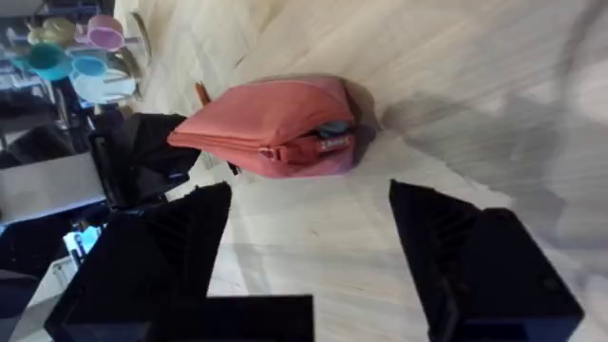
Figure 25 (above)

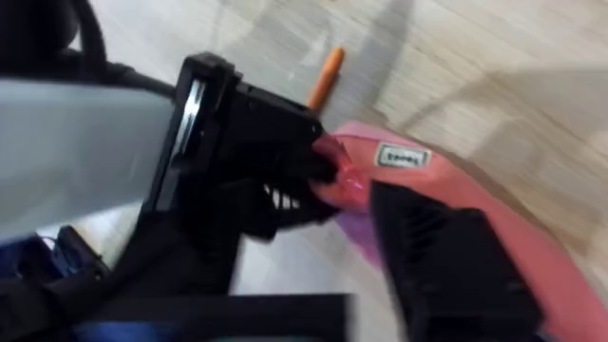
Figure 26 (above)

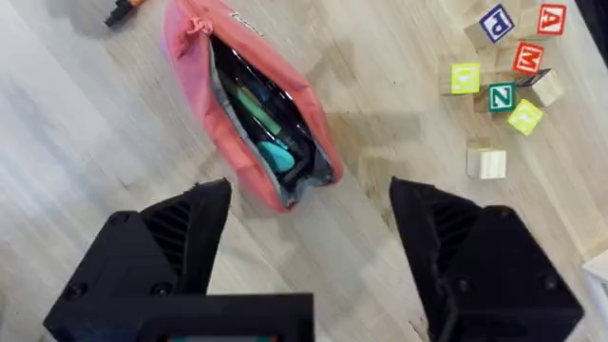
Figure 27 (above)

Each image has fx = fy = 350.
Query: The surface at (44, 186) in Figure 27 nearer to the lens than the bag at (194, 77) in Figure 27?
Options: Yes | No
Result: No
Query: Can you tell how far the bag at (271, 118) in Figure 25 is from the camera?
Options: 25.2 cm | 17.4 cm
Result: 25.2 cm
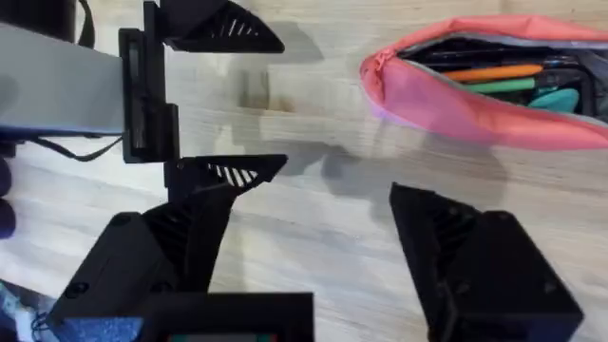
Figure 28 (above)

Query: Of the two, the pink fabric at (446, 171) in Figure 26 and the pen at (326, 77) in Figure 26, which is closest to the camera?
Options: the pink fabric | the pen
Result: the pink fabric
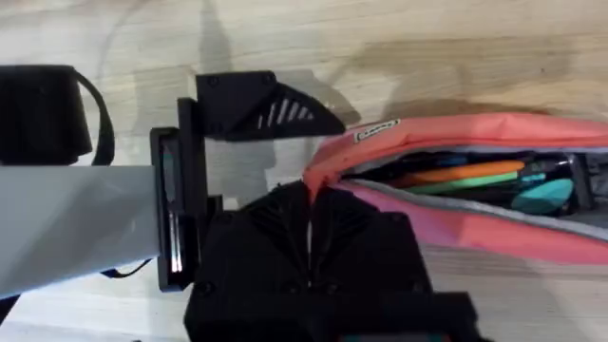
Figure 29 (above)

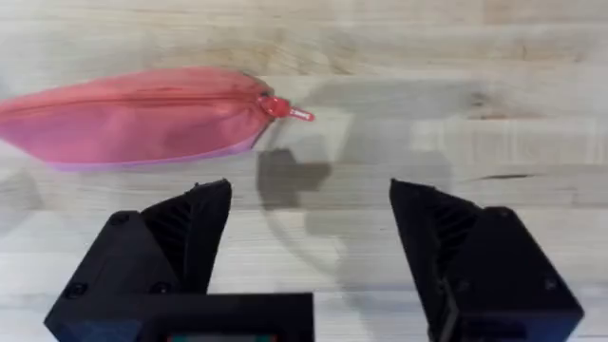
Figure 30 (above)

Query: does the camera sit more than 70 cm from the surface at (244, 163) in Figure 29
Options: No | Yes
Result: No
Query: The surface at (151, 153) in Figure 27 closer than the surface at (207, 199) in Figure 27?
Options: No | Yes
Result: No
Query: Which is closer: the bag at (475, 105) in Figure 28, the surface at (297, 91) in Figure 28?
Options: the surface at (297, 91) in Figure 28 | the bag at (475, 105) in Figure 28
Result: the bag at (475, 105) in Figure 28
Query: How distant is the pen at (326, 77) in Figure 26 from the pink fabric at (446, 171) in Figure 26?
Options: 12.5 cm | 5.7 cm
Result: 12.5 cm
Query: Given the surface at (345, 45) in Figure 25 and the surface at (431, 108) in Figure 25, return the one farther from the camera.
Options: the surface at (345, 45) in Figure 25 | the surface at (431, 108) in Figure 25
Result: the surface at (345, 45) in Figure 25
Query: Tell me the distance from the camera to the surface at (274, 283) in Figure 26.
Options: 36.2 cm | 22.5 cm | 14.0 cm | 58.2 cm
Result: 36.2 cm
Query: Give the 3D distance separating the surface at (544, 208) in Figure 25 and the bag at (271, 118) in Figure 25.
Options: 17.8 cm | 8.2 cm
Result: 17.8 cm
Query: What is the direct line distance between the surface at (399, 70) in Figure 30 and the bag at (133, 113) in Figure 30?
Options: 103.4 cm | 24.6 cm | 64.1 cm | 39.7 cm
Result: 24.6 cm
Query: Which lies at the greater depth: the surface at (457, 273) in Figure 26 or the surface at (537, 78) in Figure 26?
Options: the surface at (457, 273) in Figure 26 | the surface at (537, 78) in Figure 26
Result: the surface at (537, 78) in Figure 26
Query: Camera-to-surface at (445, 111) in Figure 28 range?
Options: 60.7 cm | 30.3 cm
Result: 30.3 cm
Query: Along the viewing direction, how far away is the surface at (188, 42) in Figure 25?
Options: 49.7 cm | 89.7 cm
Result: 49.7 cm
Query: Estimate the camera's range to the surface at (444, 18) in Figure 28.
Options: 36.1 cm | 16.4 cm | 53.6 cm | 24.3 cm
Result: 36.1 cm
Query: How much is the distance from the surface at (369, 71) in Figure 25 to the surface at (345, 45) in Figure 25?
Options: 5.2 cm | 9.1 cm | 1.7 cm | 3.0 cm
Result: 3.0 cm
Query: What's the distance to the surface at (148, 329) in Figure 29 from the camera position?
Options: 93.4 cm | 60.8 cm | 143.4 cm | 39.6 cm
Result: 39.6 cm
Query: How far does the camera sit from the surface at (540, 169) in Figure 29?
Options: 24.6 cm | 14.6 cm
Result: 24.6 cm
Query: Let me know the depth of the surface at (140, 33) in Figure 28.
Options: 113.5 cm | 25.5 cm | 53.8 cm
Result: 25.5 cm
